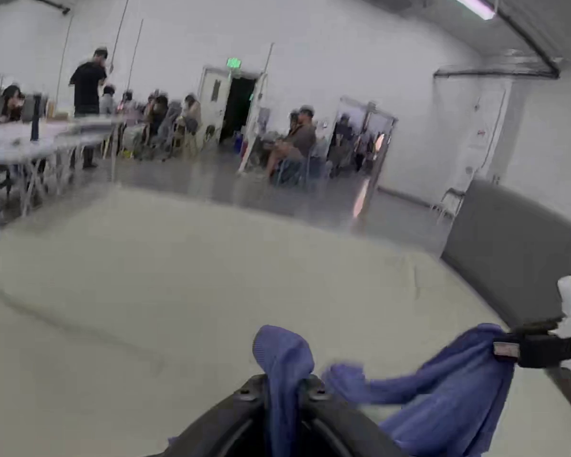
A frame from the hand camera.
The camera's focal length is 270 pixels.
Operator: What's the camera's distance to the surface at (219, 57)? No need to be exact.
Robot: Somewhere near 585 cm.
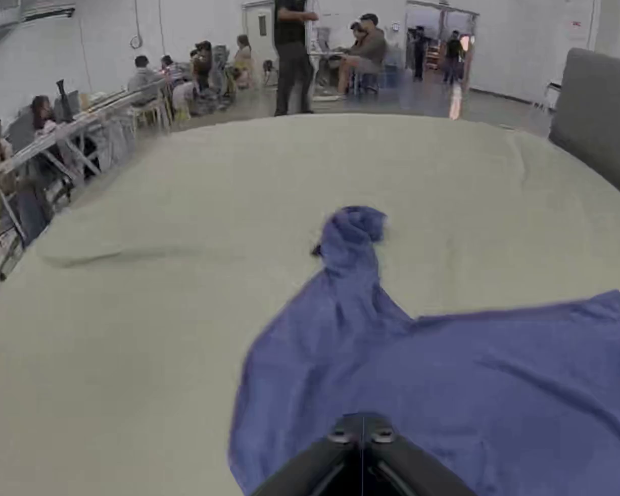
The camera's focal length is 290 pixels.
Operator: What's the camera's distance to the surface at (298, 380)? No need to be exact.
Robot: Somewhere near 27 cm.
